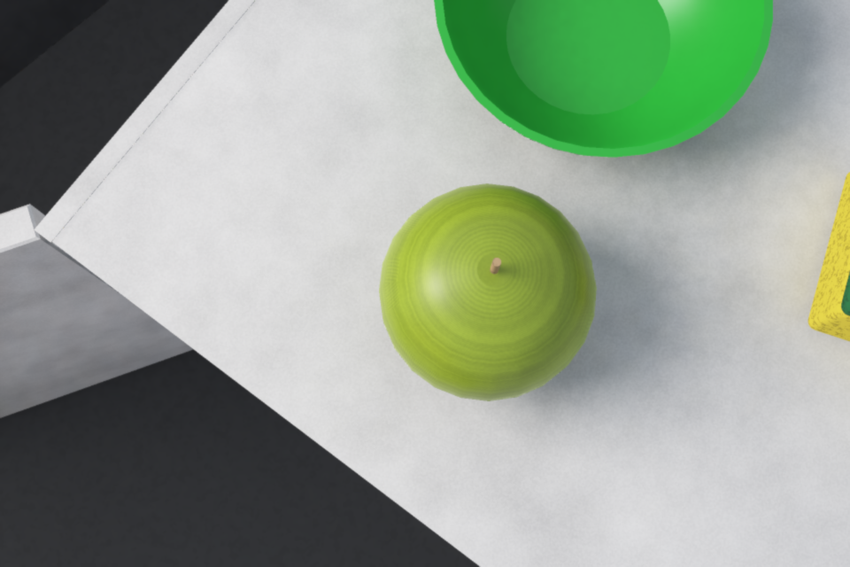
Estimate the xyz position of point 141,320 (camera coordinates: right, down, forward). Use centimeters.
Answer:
(-14.6, 1.9, 51.5)

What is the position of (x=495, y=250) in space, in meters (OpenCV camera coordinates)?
(0.021, -0.010, 0.295)

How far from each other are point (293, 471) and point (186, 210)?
28.3cm

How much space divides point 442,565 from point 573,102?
0.331 m

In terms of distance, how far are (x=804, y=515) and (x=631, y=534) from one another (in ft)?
0.196

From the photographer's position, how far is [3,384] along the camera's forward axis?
0.540 m

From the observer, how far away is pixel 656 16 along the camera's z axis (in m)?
0.377

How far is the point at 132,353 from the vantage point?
0.575m

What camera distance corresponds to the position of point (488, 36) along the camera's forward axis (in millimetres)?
369

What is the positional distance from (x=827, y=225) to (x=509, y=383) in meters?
0.144

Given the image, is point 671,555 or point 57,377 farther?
point 57,377

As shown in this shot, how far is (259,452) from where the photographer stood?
61.2 centimetres

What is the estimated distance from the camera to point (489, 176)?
36.7cm

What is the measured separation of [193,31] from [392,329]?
0.426 metres

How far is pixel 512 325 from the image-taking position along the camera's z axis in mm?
294

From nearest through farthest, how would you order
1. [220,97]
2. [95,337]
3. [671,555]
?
[671,555] → [220,97] → [95,337]

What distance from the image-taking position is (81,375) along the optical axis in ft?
1.911

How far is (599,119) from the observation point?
36.6cm

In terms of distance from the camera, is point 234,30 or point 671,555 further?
point 234,30

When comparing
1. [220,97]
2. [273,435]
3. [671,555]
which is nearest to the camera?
[671,555]

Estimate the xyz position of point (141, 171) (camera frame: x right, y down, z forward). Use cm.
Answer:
(-10.4, -4.1, 36.7)

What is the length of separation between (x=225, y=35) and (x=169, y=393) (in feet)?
0.988

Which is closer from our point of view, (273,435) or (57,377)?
(57,377)
